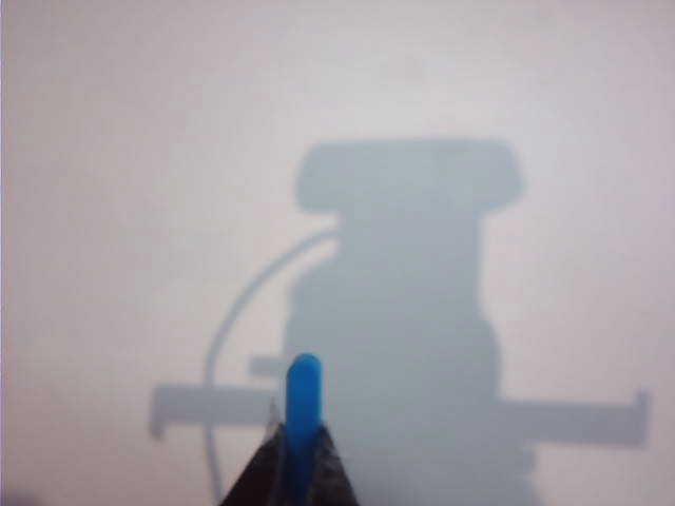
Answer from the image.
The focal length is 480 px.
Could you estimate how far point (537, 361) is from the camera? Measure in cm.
17.2cm.

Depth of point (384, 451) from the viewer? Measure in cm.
17.8cm.

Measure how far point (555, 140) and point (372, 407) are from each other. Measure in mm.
118mm.

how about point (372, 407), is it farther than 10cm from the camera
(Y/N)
Y.

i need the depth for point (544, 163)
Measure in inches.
6.9in.

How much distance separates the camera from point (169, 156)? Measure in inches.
7.6in.

